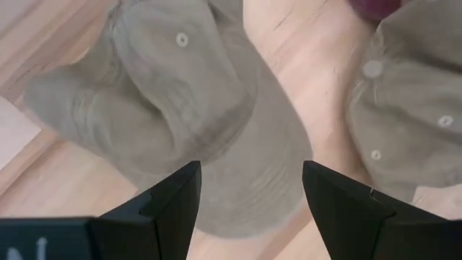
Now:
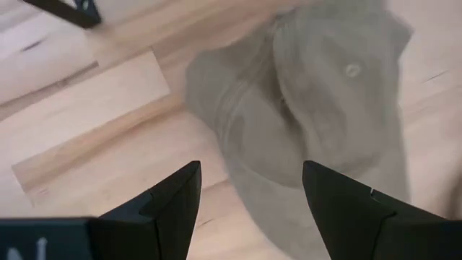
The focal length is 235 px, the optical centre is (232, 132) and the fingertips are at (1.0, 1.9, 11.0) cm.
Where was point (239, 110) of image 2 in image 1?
[92, 118]
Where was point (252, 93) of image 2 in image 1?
[103, 97]
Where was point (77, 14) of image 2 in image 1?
out of view
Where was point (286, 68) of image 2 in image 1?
[127, 60]
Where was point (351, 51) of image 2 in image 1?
[172, 21]
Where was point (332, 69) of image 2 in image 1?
[165, 45]
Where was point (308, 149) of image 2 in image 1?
[170, 129]
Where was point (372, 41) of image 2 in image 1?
[186, 6]
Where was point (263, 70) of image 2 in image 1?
[121, 72]
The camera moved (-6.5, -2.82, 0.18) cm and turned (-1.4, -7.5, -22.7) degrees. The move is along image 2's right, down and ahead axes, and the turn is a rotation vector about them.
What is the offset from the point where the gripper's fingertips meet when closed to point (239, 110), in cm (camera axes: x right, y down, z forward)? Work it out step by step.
In image 1: (92, 118)
Lens distortion: small
With the camera's turn undone = (92, 118) rotated by (1.4, 7.5, 22.7) degrees = (146, 69)
Disparity in x = 146 - 239 = -93 px
Pixels from centre = 146 - 232 = -86 px
Depth = (focal length * move right - pixels from centre * move ahead) / disparity = (235 * (-6.5) - (-86) * 0.18) / (-93) = (-1527.5 - (-15.48)) / (-93) = -1512.02 / (-93) = 16.3 cm
Right of the camera = (x - centre x) * depth / focal length = (239 - 232) * 16.3 / 235 = 0.5 cm
Down from the camera = (y - centre y) * depth / focal length = (110 - 132) * 16.3 / 235 = -1.5 cm
Offset = (right, down, depth) - fingertips = (0.5, -1.5, 16.3) - (1.0, 1.9, 11.0) = (-0.5, -3.4, 5.3) cm
Would closing now pinch that exact spot? no
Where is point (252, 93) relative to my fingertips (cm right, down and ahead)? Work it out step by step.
In image 1: (103, 97)
Lens distortion: small
With the camera's turn undone = (103, 97) rotated by (1.4, 7.5, 22.7) degrees = (162, 54)
Disparity in x = 162 - 252 = -90 px
Pixels from centre = 162 - 232 = -70 px
Depth = (focal length * move right - pixels from centre * move ahead) / disparity = (235 * (-6.5) - (-70) * 0.18) / (-90) = (-1527.5 - (-12.6)) / (-90) = -1514.9 / (-90) = 16.8 cm
Right of the camera = (x - centre x) * depth / focal length = (252 - 232) * 16.8 / 235 = 1.4 cm
Down from the camera = (y - centre y) * depth / focal length = (93 - 132) * 16.8 / 235 = -2.8 cm
Offset = (right, down, depth) - fingertips = (1.4, -2.8, 16.8) - (1.0, 1.9, 11.0) = (0.4, -4.7, 5.8) cm
Would closing now pinch that exact spot? no
